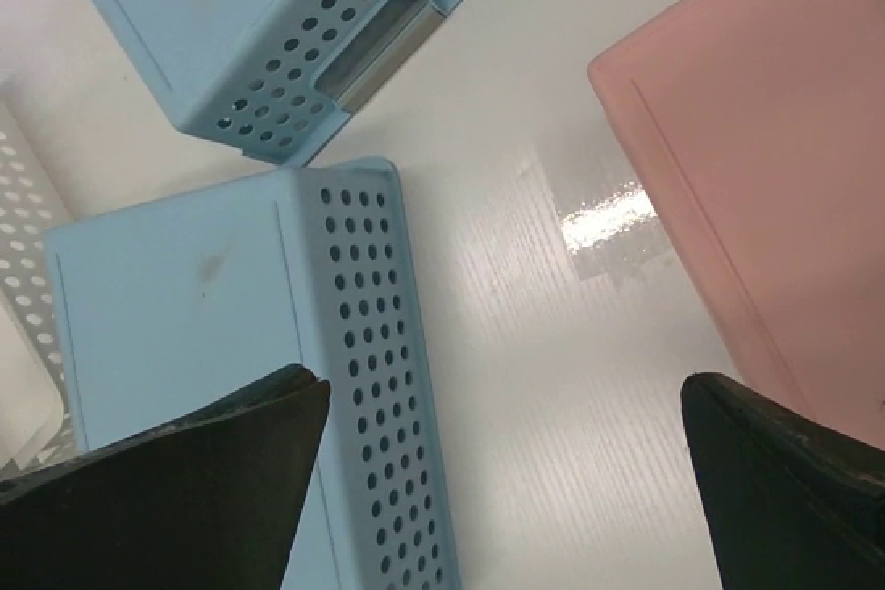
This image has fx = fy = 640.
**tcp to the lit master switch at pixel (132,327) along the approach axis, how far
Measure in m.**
The camera can't see the lit master switch from here.

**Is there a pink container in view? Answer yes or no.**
yes

